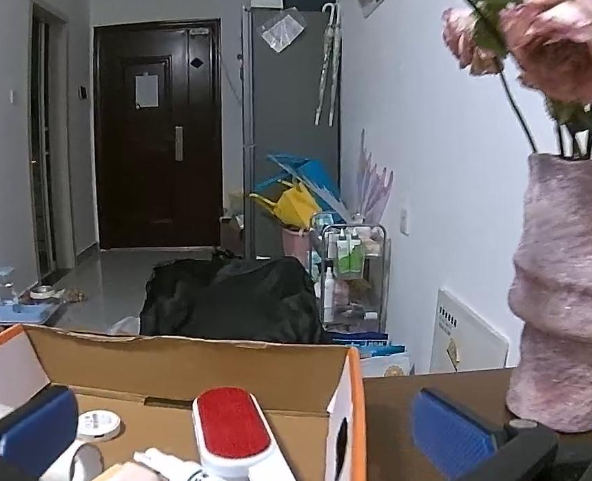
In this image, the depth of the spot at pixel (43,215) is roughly 3.37 m.
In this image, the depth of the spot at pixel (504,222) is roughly 1.06 m.
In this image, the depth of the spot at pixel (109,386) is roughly 0.45 m.
